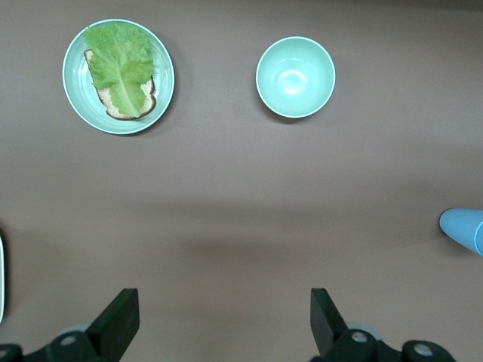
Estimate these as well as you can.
Would you say the green bowl at pixel (296, 71) is narrower than 0.2 m?
a. Yes
b. No
a
Which way, left or right, should the sky-blue cup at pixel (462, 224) be dragged across the image to reach the green bowl at pixel (296, 71)?
a. left
b. right
a
Toward the sky-blue cup in the image: is the green bowl at pixel (296, 71) moved up or down?
a. down
b. up
a
